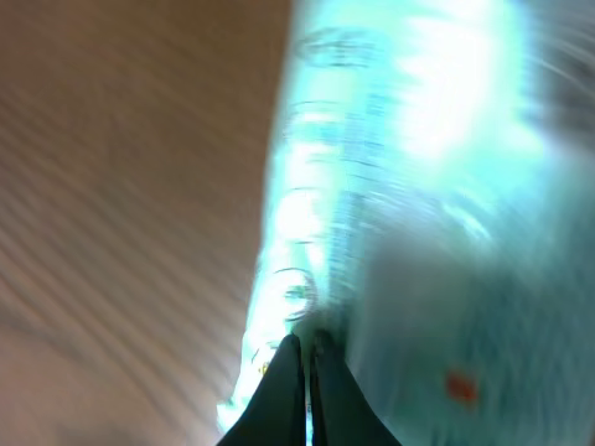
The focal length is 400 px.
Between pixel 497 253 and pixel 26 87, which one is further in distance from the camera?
pixel 26 87

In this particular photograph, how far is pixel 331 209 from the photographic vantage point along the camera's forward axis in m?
0.106

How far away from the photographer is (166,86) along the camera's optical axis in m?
0.121

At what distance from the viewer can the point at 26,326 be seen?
14.7 cm

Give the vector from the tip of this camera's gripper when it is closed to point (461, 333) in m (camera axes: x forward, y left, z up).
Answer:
(0.003, -0.040, 0.007)

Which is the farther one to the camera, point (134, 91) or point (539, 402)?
point (134, 91)

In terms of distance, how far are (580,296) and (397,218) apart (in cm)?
4.4

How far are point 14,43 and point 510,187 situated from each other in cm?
16.5

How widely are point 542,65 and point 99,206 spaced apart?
13.1 cm

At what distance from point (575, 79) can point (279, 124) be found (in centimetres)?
7.0

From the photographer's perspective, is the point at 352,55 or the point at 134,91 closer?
the point at 352,55

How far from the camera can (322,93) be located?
0.105 meters

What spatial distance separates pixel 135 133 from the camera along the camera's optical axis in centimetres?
12.6

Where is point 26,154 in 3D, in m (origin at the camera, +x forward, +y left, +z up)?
(0.142, 0.096, 0.024)

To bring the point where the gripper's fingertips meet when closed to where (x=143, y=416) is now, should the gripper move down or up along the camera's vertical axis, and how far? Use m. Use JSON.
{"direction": "down", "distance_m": 0.029}

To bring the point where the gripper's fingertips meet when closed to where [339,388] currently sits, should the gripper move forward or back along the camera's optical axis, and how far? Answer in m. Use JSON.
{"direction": "back", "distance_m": 0.028}

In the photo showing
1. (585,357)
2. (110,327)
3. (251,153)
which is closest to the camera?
(585,357)

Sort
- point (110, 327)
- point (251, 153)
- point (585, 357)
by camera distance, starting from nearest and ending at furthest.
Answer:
point (585, 357) → point (251, 153) → point (110, 327)

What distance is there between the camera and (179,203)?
0.401 ft

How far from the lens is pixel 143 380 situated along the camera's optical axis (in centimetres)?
13.1

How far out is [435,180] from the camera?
0.319ft

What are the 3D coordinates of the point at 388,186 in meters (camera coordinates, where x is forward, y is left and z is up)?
(0.101, -0.023, 0.009)

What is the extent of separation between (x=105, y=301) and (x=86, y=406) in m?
0.040

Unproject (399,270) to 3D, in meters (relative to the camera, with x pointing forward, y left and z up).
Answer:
(0.102, -0.026, -0.012)

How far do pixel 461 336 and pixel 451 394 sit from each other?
1.5 centimetres

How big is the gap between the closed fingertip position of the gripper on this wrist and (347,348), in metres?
0.018

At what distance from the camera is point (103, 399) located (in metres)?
0.138
